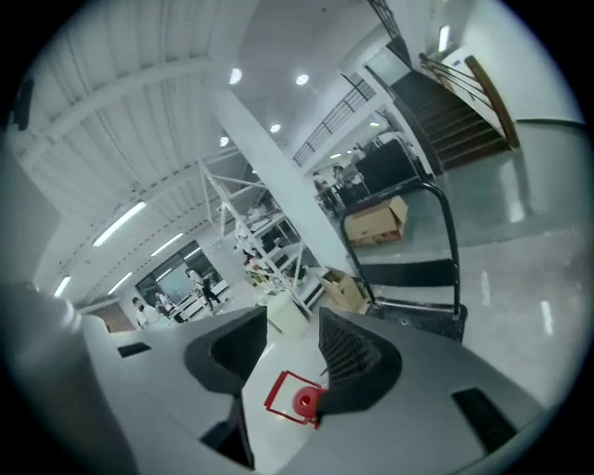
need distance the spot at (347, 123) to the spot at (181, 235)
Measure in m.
roughly 7.8 m
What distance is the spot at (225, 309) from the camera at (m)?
roughly 3.4 m
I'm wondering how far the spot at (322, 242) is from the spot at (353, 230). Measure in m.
roughly 0.4 m
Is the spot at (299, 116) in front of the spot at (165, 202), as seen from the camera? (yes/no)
no
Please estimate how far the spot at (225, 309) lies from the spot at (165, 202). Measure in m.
roughly 3.1 m
